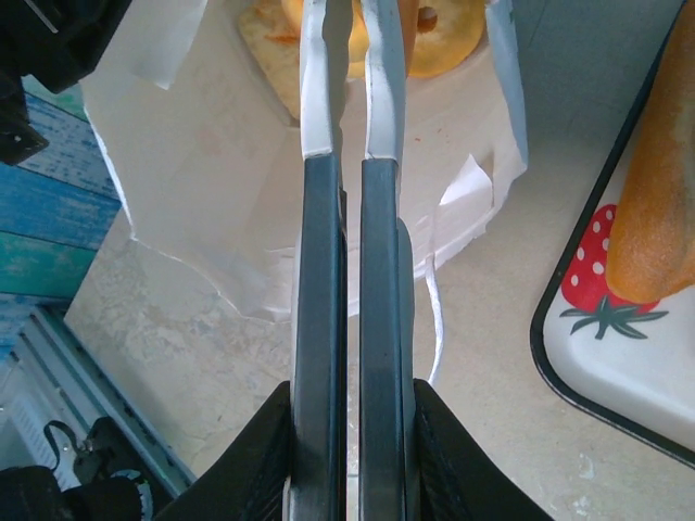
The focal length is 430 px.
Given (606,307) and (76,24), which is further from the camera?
(606,307)

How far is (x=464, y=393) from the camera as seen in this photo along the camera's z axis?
30.3 cm

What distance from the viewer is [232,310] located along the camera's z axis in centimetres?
41.6

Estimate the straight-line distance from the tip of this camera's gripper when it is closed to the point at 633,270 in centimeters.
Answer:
21.5

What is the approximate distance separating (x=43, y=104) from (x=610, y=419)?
0.613 metres

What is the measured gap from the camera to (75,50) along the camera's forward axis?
0.458ft

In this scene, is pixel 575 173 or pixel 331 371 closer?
pixel 331 371

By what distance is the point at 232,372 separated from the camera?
401 millimetres

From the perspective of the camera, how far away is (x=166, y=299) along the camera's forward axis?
0.462 metres

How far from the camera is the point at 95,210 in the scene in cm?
57.8

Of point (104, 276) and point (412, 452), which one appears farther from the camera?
point (104, 276)

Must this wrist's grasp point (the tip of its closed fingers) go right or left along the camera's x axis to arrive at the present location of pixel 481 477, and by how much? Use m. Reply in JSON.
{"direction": "right", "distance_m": 0.017}

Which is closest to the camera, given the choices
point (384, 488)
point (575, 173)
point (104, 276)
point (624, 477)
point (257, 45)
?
point (384, 488)

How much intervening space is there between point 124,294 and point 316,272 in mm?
488

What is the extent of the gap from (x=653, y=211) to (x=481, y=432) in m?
0.176

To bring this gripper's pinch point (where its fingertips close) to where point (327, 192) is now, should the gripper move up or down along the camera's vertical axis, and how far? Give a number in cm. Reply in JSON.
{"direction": "up", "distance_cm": 4.6}

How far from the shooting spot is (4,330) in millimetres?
561

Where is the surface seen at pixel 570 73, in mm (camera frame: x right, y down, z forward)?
(166, -138, 314)

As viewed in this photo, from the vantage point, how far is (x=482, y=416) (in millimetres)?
294

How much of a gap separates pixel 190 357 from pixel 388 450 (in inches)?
15.87

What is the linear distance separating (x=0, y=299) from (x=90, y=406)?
0.651ft

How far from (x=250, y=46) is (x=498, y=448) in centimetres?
34.4

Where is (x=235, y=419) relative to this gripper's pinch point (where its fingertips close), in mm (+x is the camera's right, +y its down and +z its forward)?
(-105, 116, 294)

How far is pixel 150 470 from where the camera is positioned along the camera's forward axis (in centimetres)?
41.7

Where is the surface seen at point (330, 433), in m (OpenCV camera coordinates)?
(-0.003, 0.030, 0.072)

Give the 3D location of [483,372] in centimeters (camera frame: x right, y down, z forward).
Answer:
(9.6, 8.1, 30.0)

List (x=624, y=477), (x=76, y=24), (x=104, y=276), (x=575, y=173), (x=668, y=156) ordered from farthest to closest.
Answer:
(x=104, y=276)
(x=575, y=173)
(x=624, y=477)
(x=668, y=156)
(x=76, y=24)
